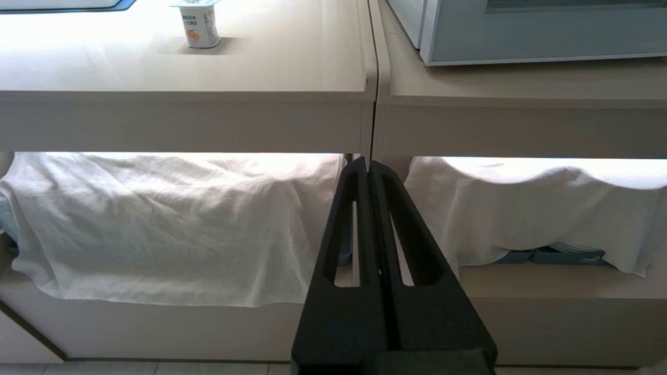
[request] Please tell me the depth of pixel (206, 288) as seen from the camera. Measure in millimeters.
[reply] 830 millimeters.
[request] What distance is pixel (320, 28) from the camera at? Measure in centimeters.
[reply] 62.2 centimeters.
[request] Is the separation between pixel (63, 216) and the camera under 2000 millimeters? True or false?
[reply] True.
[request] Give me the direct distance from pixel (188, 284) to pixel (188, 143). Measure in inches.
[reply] 16.7 inches.
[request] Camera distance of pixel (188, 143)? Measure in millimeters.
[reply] 534 millimeters.
